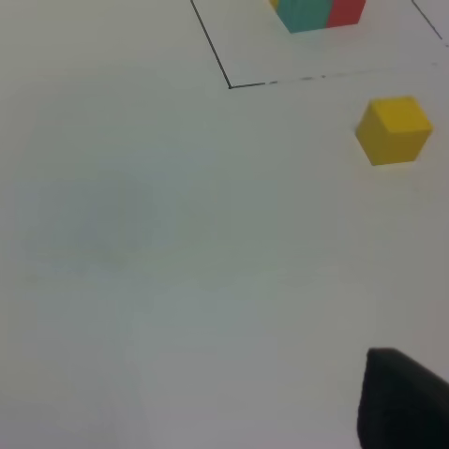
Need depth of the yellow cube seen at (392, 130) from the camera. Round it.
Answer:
Approximately 46 centimeters.
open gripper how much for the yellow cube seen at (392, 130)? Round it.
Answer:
Approximately 6 centimeters.
